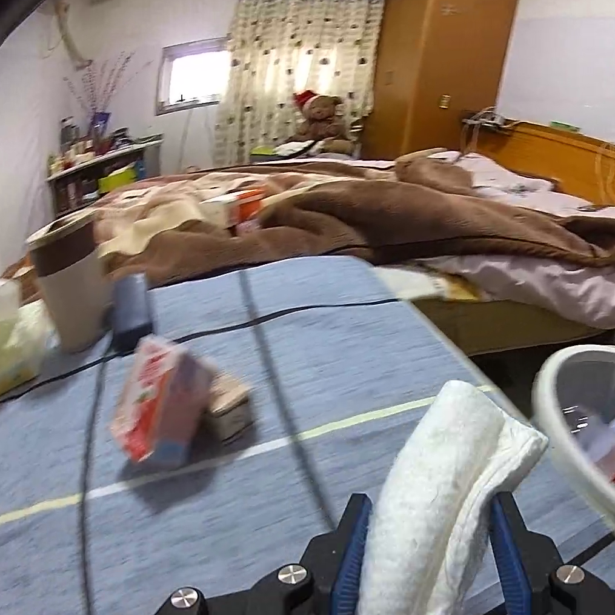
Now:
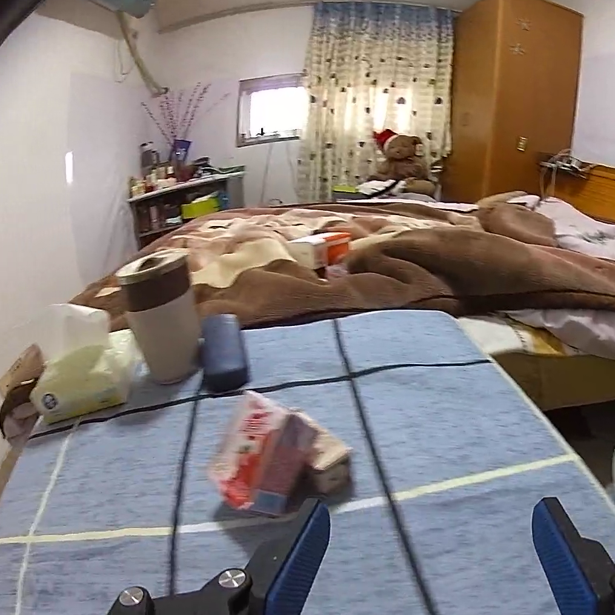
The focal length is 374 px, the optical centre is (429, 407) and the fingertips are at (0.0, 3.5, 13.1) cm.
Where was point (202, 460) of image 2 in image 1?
[109, 420]
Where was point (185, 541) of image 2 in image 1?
[95, 506]
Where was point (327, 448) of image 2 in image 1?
[227, 389]
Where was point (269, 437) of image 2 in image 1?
[164, 379]
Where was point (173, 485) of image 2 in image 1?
[81, 450]
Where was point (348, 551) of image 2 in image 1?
[254, 496]
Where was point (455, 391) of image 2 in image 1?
[364, 328]
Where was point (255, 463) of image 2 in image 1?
[152, 410]
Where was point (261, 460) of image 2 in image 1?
[158, 406]
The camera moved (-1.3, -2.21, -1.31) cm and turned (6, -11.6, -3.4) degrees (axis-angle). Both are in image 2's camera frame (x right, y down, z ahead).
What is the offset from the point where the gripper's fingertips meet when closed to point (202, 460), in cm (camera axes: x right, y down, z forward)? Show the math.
In image 1: (109, 420)
Lens distortion: too large to triangulate
Estimated depth ≈ 26.0 cm
Right of the camera ≈ -18.3 cm
Down from the camera ≈ 4.3 cm
Offset = (right, down, depth) − fingertips = (-18.3, 4.3, 26.0) − (0.0, 3.5, 13.1) = (-18.3, 0.8, 12.9) cm
If I closed now, would that point be between the fingertips? no
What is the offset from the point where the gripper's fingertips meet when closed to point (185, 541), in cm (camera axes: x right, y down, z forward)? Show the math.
In image 1: (95, 506)
Lens distortion: too large to triangulate
Estimated depth ≈ 20.2 cm
Right of the camera ≈ -16.5 cm
Down from the camera ≈ 9.1 cm
Offset = (right, down, depth) − fingertips = (-16.5, 9.1, 20.2) − (0.0, 3.5, 13.1) = (-16.5, 5.6, 7.1) cm
If I closed now, would that point be between the fingertips? no
